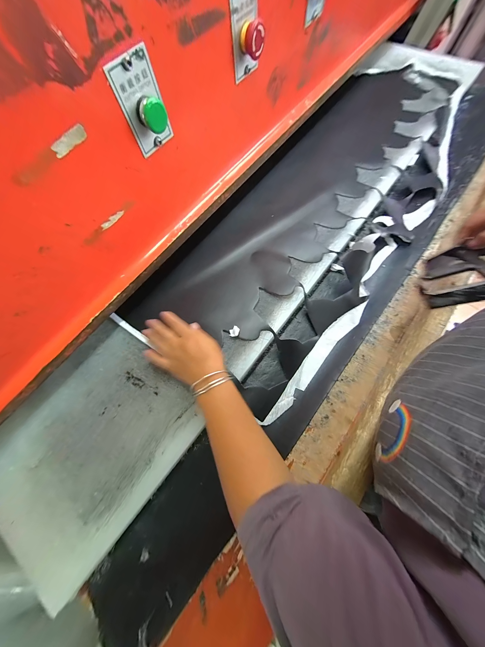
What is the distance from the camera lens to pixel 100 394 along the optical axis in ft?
1.282

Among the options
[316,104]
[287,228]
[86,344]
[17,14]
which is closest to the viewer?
[17,14]

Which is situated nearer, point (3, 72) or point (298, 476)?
point (3, 72)

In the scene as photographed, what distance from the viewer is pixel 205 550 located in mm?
321

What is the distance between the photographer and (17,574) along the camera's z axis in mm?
310

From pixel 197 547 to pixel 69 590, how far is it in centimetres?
18.7

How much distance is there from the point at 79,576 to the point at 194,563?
17.0cm

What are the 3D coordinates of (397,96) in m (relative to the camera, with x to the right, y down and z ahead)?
(0.452, -0.662, 0.621)

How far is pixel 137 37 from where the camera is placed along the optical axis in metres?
0.232

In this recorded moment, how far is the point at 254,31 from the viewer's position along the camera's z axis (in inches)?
12.14

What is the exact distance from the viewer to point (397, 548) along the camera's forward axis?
0.554 ft

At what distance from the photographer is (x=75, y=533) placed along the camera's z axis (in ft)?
1.028

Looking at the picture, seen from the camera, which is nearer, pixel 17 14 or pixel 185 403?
pixel 17 14

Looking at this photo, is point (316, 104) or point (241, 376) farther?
point (316, 104)

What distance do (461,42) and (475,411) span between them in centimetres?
248.7

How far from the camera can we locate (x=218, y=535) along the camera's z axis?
329mm

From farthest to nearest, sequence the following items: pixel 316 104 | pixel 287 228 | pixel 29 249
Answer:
pixel 316 104
pixel 287 228
pixel 29 249

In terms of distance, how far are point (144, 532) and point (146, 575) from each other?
0.048 metres

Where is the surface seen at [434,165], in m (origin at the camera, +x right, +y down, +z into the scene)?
(0.490, -0.404, 0.546)

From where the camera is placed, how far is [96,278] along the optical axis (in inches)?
13.69

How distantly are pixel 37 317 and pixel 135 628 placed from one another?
44.5cm

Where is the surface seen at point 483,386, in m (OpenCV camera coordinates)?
(0.186, 0.049, 0.164)

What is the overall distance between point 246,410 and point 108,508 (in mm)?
259
